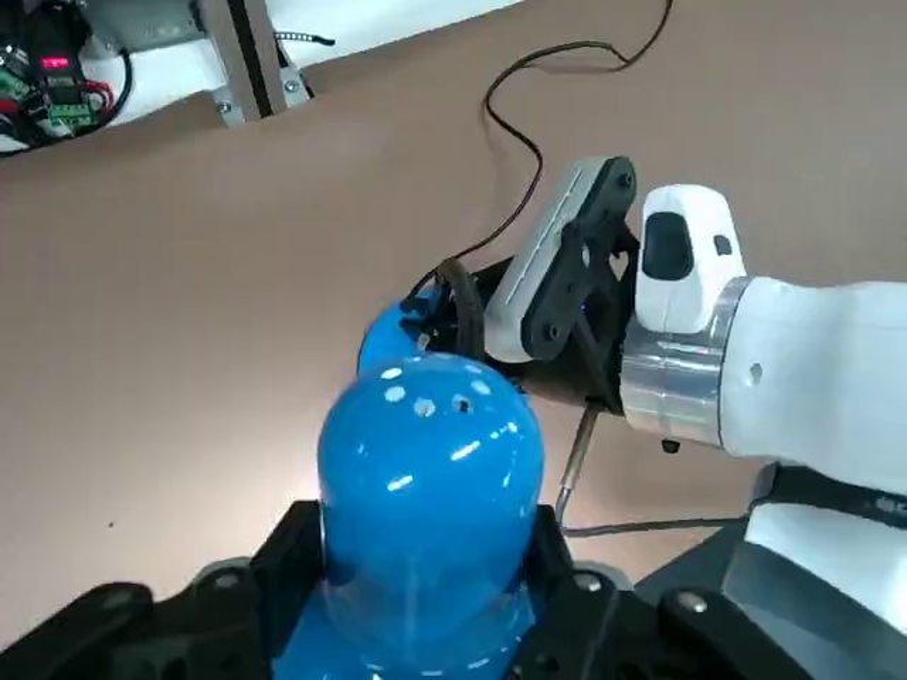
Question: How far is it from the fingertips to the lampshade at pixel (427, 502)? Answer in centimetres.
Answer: 4.5 centimetres

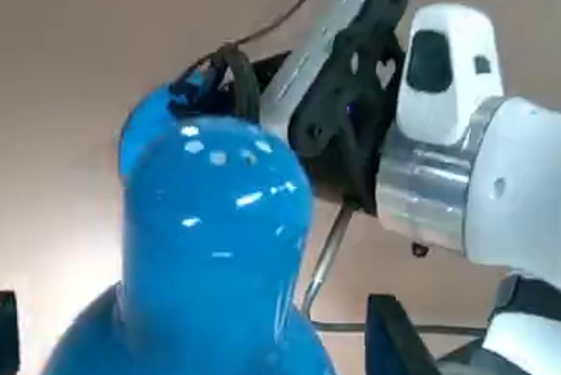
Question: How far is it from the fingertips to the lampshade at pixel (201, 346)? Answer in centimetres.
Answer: 3.2 centimetres

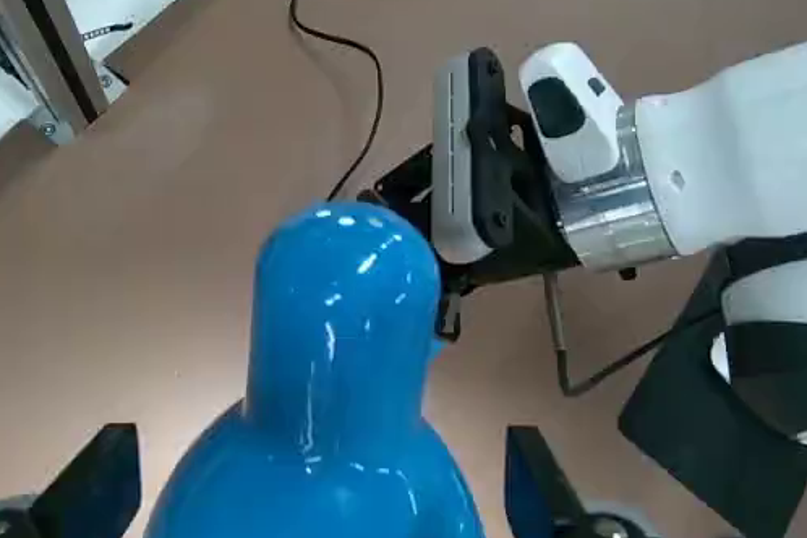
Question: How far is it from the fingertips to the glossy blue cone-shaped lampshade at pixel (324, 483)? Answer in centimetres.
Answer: 2.1 centimetres

